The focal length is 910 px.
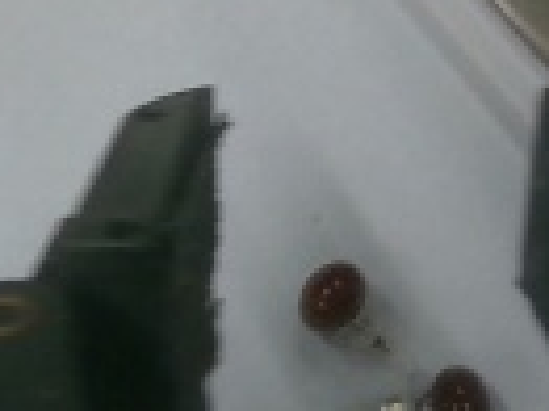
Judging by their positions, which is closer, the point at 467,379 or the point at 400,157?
the point at 467,379

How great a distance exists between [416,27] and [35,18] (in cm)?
7.2

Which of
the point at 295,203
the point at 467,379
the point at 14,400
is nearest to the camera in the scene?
the point at 14,400

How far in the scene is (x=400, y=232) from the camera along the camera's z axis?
0.149 m

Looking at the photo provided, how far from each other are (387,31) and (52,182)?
0.214ft

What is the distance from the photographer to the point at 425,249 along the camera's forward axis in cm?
14.8

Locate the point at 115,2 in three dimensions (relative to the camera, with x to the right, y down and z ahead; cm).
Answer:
(-3.0, -3.9, 17.1)

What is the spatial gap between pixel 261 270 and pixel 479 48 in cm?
5.6

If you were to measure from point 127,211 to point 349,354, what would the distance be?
0.073 metres

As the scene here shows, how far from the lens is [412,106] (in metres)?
0.157

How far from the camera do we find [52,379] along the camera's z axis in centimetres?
6.4

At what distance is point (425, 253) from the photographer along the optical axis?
0.147 metres

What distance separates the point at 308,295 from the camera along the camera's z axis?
0.140 m

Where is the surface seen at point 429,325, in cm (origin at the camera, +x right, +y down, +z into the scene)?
(2.4, 1.8, 14.3)

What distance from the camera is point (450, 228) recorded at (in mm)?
148

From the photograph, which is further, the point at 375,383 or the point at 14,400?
the point at 375,383

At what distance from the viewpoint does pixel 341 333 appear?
0.469 feet

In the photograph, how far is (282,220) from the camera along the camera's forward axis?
0.152 meters

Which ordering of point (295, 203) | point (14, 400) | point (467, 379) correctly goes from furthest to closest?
point (295, 203), point (467, 379), point (14, 400)

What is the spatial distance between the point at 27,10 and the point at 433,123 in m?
0.080

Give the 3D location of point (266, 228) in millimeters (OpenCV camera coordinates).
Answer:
(-1, 4, 151)

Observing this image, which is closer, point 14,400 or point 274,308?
point 14,400
